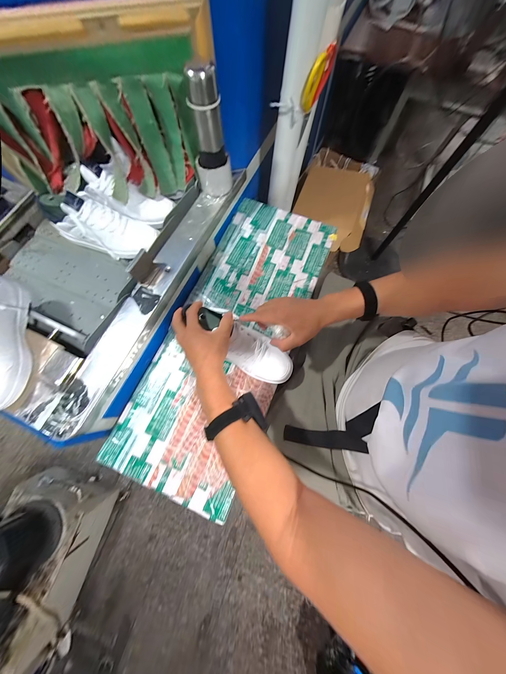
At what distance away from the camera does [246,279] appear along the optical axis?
61.8cm

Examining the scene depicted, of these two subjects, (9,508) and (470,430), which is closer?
(470,430)

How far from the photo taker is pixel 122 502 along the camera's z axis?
3.365 feet

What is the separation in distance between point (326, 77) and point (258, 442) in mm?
790

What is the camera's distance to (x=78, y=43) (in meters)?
0.39

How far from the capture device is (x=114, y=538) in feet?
3.27

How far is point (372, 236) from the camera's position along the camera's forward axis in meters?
1.44

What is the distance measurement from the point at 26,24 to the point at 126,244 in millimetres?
369

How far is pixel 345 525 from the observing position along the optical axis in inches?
8.57

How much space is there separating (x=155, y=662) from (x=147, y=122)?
189.2 cm

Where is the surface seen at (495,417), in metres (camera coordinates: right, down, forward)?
(0.229, 0.076, 0.201)

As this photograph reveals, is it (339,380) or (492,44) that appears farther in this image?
(492,44)

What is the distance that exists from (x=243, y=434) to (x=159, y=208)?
62.2 centimetres

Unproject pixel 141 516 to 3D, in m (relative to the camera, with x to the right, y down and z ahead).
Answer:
(-0.545, 0.879, 1.037)

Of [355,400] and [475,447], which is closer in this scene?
[475,447]

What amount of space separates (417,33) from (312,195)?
33.67 inches

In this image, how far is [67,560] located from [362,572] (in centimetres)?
118.4

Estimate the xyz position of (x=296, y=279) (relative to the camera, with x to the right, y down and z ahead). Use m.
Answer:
(0.126, -0.166, 0.612)

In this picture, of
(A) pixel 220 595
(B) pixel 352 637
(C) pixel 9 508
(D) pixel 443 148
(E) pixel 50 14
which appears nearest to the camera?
(B) pixel 352 637

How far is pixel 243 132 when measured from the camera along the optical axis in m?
0.78

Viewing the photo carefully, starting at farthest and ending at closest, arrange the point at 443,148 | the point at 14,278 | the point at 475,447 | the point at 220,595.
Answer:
the point at 443,148 → the point at 220,595 → the point at 14,278 → the point at 475,447

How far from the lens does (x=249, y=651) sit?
900 mm

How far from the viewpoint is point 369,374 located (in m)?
0.42
